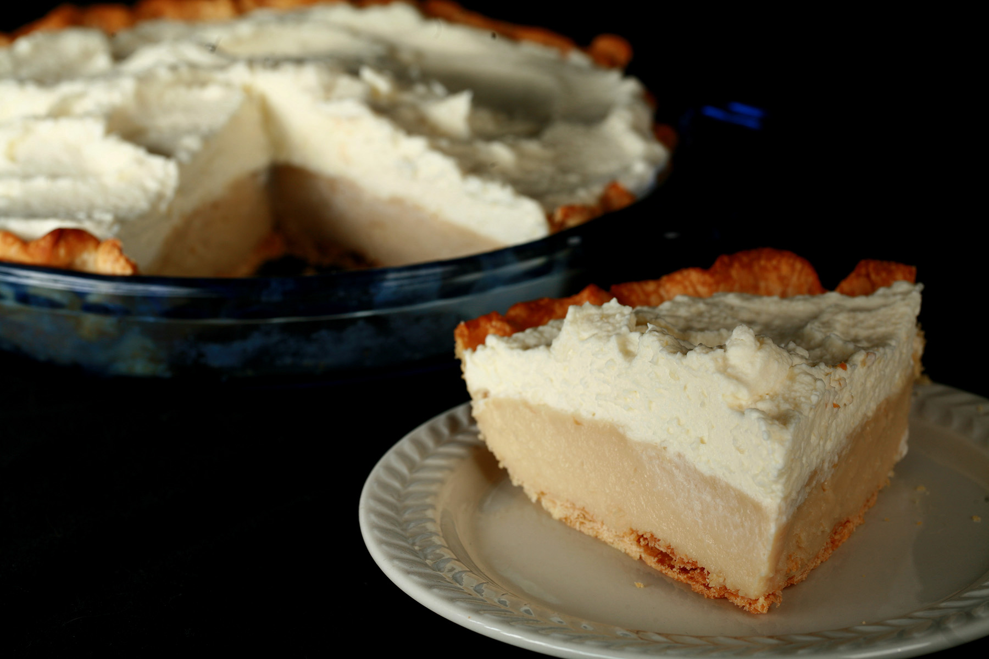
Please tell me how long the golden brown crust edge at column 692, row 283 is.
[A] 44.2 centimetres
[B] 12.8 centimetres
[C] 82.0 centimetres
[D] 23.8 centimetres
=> [B] 12.8 centimetres
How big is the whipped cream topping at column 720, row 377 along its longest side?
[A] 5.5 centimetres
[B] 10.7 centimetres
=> [B] 10.7 centimetres
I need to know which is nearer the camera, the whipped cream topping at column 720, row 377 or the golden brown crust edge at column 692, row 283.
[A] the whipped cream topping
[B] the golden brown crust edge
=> [A] the whipped cream topping
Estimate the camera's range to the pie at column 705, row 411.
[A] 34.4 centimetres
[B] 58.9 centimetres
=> [A] 34.4 centimetres
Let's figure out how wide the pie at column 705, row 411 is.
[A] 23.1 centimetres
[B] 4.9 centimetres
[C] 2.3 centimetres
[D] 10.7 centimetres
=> [D] 10.7 centimetres
